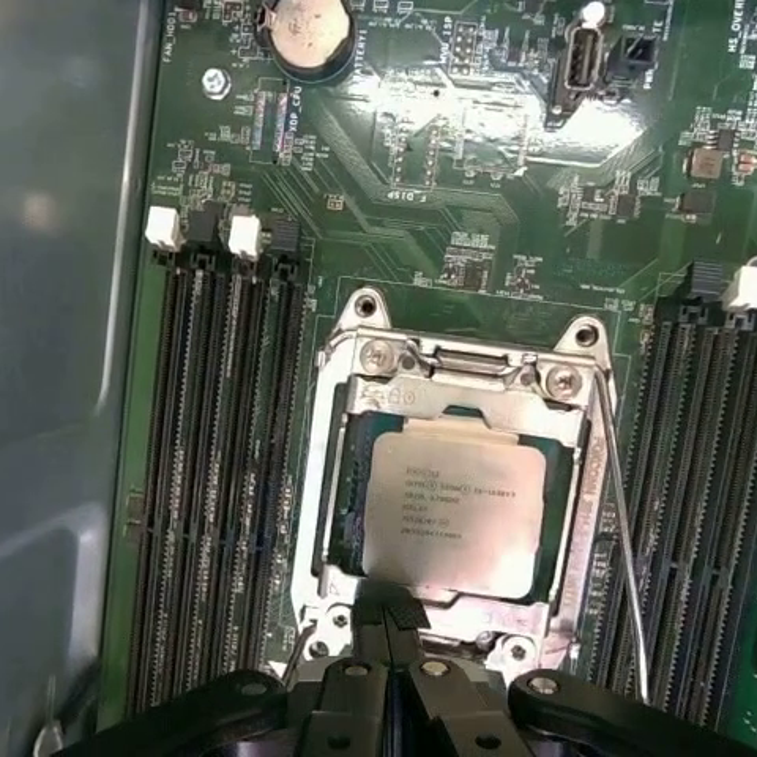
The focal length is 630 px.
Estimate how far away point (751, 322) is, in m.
0.141
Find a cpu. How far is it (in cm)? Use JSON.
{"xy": [456, 508], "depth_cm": 15.8}
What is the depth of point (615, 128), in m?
0.154
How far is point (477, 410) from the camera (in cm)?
15.7
